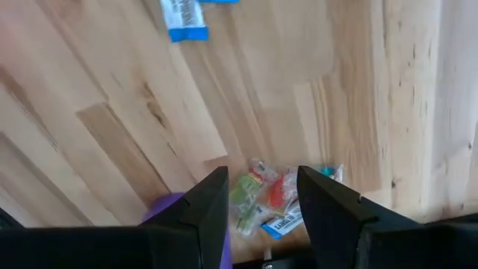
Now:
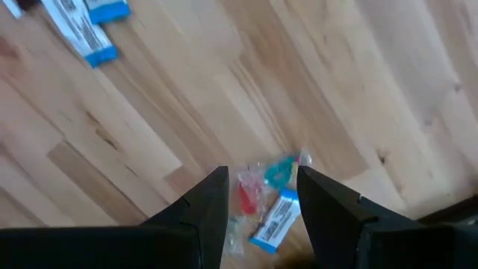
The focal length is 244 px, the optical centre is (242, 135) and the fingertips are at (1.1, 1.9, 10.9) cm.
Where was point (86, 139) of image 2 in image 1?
[132, 108]
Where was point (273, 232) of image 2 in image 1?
[287, 223]
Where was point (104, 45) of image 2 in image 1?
[198, 24]
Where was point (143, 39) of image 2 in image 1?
[239, 29]
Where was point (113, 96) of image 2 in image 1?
[181, 75]
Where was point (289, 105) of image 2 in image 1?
[345, 127]
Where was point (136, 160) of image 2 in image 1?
[181, 140]
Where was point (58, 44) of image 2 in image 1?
[139, 4]
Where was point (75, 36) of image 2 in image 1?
[171, 6]
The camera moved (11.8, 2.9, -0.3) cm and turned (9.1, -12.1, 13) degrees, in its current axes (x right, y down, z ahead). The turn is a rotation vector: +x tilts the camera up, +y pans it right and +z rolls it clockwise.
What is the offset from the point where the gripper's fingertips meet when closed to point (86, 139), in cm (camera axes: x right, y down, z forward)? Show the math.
Match in image 1: (132, 108)
Lens distortion: small
Without the rotation = (132, 108) rotated by (-9.1, 12.1, -13) degrees = (190, 165)
Shift in x = 190 - 86 = 104 px
Pixels from centre = 190 - 242 = -52 px
Depth = (focal length · move right - pixels from centre · move ahead) / shift = (244 · 11.8 - (-52) · (-0.3)) / 104 = (2879.2 - 15.6) / 104 = 2863.6 / 104 = 27.5 cm
Right of the camera ≈ -17.9 cm
Down from the camera ≈ 0.5 cm
Offset = (right, down, depth) - fingertips = (-17.9, 0.5, 27.5) - (1.1, 1.9, 10.9) = (-19.0, -1.4, 16.6) cm
Is that point where the fingertips would close? no
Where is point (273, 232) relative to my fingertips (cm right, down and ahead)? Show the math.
Match in image 1: (287, 223)
Lens distortion: small
Without the rotation = (287, 223) rotated by (-9.1, 12.1, -13) degrees = (376, 258)
Shift in x = 376 - 273 = 103 px
Pixels from centre = 376 - 242 = 134 px
Depth = (focal length · move right - pixels from centre · move ahead) / shift = (244 · 11.8 - 134 · (-0.3)) / 103 = (2879.2 - (-40.2)) / 103 = 2919.4 / 103 = 28.3 cm
Right of the camera = (x - centre x) · depth / focal length = (273 - 242) · 28.3 / 244 = 3.6 cm
Down from the camera = (y - centre y) · depth / focal length = (232 - 135) · 28.3 / 244 = 11.3 cm
Offset = (right, down, depth) - fingertips = (3.6, 11.3, 28.3) - (1.1, 1.9, 10.9) = (2.5, 9.4, 17.4) cm
Is that point where the fingertips would close? no
